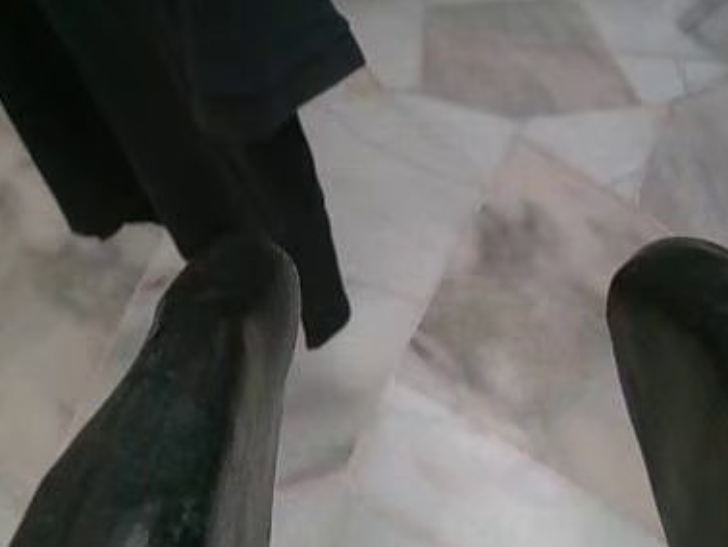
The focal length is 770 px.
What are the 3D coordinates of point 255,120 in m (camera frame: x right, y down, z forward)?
(-0.047, -0.066, 0.337)

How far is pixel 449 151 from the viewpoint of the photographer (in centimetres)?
96.4

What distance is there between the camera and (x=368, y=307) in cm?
84.9

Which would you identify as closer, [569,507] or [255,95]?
[255,95]

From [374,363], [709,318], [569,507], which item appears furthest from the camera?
[374,363]

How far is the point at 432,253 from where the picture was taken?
0.880 meters

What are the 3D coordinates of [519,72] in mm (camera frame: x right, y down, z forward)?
(210, -270, 1031)

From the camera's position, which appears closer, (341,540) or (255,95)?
(255,95)

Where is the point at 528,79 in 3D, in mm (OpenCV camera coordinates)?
(220, -257, 1019)

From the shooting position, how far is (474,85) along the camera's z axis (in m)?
1.025

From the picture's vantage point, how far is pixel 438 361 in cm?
80.4

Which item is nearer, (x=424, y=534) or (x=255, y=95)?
(x=255, y=95)

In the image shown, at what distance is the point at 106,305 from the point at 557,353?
0.501m

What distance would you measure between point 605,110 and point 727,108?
0.151 meters

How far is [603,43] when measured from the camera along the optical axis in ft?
3.427

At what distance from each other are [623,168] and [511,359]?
0.294 m

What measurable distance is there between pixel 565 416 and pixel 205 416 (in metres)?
0.735

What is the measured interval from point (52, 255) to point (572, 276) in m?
0.609

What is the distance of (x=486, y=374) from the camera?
78.9 cm

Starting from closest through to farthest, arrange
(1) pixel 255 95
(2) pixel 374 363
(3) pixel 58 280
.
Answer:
(1) pixel 255 95
(2) pixel 374 363
(3) pixel 58 280

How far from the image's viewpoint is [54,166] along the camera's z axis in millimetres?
581

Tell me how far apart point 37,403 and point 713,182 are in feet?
2.609

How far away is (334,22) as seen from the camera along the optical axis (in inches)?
13.42
